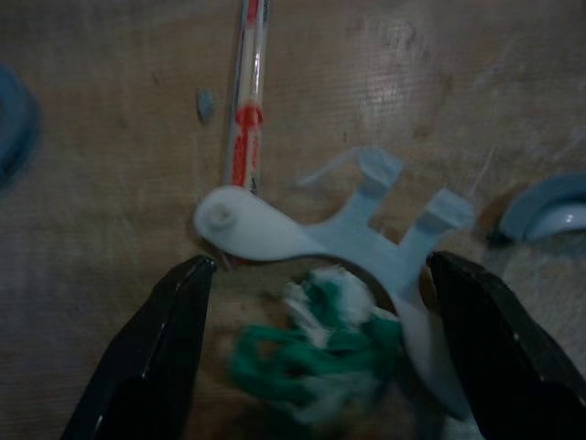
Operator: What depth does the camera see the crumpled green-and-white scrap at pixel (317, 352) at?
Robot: 9.1 centimetres.
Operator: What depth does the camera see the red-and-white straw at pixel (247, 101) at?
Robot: 13.2 centimetres.
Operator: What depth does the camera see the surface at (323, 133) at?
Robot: 13.1 centimetres.
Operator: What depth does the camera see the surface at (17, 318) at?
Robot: 11.5 centimetres.
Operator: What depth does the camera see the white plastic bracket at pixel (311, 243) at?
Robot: 10.9 centimetres.
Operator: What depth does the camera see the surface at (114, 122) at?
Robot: 13.7 centimetres.
